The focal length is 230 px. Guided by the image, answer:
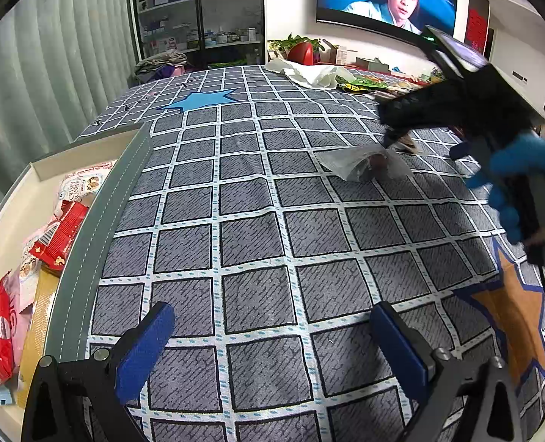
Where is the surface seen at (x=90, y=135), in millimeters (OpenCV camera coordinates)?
(-294, -147, 275)

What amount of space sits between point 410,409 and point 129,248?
0.190m

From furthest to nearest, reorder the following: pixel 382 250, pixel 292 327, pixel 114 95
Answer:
pixel 114 95
pixel 382 250
pixel 292 327

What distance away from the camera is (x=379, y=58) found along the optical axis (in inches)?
69.47

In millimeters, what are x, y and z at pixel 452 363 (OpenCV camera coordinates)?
(61, 46, 49)

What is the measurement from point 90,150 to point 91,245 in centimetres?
16.0

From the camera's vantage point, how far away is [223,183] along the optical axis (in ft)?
0.570

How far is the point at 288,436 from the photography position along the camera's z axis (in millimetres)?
67

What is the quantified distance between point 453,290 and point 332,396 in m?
0.101

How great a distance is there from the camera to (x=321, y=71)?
0.383m

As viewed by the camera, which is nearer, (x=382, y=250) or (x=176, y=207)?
(x=382, y=250)

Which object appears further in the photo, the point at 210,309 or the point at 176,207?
the point at 176,207

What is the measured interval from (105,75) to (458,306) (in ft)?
4.536

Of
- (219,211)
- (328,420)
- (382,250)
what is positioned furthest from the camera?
(219,211)

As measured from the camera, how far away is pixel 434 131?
27.3 centimetres

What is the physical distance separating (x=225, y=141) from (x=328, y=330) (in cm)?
19.1

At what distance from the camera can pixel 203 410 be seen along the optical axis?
0.244ft

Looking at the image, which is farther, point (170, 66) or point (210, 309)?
point (170, 66)

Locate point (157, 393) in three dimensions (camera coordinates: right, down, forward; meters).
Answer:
(-0.055, 0.080, 0.077)

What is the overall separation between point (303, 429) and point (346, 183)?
164mm

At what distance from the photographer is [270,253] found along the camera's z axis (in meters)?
0.131

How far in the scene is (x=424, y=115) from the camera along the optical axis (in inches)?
5.35

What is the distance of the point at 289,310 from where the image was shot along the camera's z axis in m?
0.109
